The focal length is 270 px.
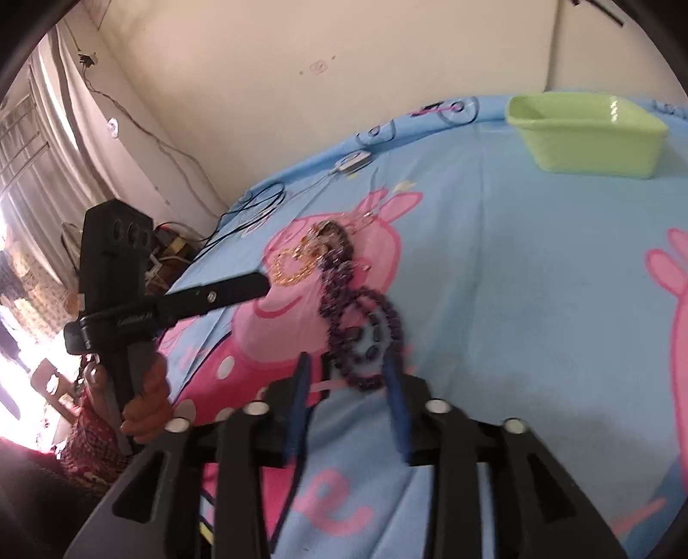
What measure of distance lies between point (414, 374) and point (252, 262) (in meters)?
0.29

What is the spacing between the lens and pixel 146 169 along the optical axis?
0.59 m

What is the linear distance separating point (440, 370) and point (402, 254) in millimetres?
101

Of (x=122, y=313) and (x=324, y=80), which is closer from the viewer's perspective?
(x=122, y=313)

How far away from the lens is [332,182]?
1.370ft

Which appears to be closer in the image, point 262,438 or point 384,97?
point 262,438

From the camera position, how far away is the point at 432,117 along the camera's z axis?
340 mm

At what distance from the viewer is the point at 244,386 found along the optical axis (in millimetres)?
187

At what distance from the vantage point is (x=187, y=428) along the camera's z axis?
0.06 m

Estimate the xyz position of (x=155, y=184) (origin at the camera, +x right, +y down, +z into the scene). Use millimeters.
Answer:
(-599, -345, 622)

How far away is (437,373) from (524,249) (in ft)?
0.32

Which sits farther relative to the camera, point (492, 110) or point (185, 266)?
point (185, 266)

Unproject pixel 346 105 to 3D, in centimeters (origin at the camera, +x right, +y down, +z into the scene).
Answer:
(0.2, -35.9, 41.3)

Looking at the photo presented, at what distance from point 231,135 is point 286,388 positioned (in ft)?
2.29

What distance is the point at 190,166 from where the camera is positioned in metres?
0.68

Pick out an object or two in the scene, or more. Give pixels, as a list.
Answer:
- amber bracelet (293, 267)
- dark purple bracelet (366, 331)

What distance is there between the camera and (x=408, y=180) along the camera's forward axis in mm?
281

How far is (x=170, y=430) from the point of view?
0.06 meters
